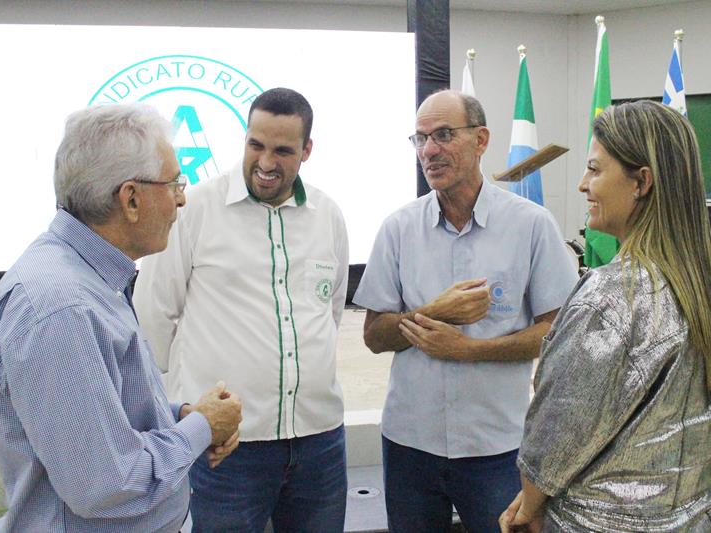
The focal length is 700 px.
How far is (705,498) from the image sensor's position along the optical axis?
114 cm

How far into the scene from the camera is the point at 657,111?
3.79 ft

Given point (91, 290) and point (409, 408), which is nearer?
point (91, 290)

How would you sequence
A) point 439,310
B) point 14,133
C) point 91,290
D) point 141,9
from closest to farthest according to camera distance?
point 91,290, point 439,310, point 14,133, point 141,9

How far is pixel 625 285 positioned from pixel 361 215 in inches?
204

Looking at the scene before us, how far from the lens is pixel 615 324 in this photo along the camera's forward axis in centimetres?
107

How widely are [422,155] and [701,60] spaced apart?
8227 millimetres

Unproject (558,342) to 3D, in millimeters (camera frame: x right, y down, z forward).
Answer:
(325, 122, 1124)

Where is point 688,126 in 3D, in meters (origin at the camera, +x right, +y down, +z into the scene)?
(0.54, -0.23, 1.15)

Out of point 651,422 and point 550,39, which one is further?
point 550,39

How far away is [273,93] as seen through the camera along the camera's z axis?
5.74ft

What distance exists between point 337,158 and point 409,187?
687 mm

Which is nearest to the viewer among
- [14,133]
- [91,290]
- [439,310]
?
[91,290]

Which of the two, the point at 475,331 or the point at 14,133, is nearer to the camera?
the point at 475,331

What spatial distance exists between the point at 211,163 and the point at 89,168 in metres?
4.52

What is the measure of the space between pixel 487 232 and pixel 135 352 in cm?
98

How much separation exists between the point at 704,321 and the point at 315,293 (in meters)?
0.99

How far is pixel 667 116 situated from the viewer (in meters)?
1.15

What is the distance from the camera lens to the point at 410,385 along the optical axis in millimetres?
1776

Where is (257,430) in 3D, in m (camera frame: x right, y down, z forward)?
(-0.23, 0.39, 1.68)

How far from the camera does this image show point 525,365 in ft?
5.79

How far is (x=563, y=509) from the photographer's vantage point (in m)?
1.16

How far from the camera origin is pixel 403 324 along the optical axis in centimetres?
171
